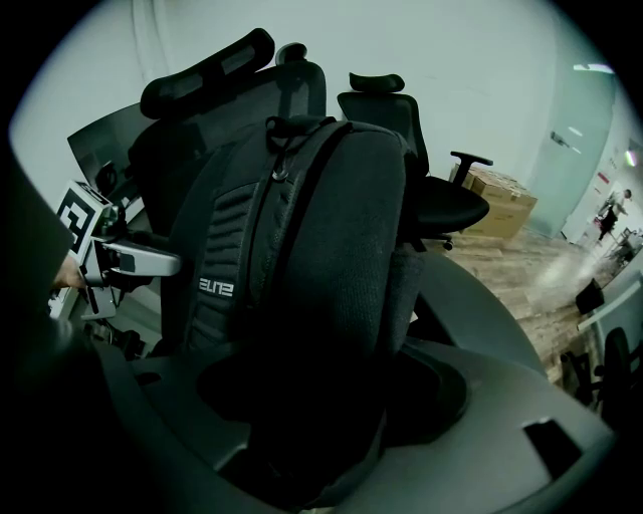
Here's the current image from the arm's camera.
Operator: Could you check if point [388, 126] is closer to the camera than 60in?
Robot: yes
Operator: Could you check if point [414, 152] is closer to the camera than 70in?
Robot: yes
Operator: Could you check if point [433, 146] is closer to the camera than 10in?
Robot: no
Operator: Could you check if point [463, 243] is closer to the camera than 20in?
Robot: no
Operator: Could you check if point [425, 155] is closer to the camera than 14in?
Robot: no
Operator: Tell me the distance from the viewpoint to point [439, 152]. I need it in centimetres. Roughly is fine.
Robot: 87
